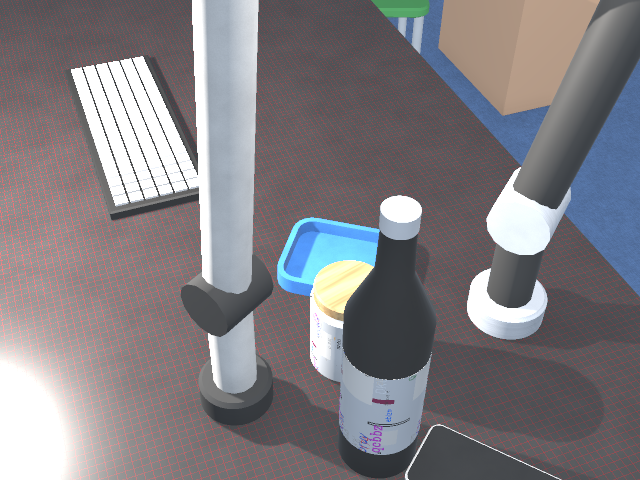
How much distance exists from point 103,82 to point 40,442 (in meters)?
0.616

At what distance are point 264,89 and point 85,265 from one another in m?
0.428

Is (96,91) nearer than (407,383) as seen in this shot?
No

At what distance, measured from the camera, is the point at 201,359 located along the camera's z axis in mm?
879

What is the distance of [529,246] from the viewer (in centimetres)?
81.1

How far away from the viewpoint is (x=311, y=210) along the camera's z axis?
105.8cm

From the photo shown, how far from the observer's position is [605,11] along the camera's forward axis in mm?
651

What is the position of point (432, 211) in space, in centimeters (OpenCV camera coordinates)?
(14.4, -3.6, 105.9)

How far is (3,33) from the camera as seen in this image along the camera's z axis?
137.6 centimetres

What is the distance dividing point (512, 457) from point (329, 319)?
0.712ft

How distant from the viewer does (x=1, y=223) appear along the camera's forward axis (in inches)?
40.66

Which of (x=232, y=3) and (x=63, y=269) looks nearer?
(x=232, y=3)

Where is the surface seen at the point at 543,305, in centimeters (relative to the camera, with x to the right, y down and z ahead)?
(24.1, 7.1, 89.6)

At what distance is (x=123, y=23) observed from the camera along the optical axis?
140.6 cm

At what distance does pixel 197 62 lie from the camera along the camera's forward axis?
0.553 m

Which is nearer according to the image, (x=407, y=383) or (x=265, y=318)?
(x=407, y=383)

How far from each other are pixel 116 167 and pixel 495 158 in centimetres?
51.2
